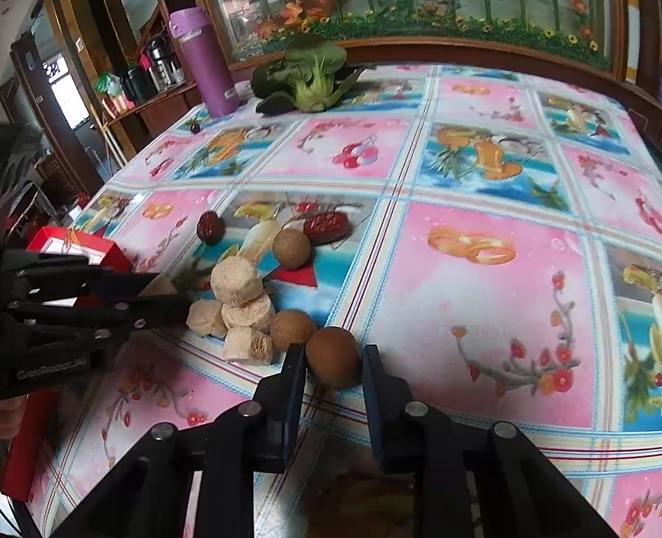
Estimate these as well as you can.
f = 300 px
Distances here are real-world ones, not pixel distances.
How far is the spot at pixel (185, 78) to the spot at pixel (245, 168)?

About 149.7cm.

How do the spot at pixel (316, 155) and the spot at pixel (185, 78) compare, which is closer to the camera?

The spot at pixel (316, 155).

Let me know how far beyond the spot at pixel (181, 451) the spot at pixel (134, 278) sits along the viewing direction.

About 9.2cm.

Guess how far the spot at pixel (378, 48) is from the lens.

About 88.5cm.

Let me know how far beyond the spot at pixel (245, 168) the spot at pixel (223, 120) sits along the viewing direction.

About 14.0cm.

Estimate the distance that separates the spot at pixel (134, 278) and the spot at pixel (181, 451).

About 13.0cm.

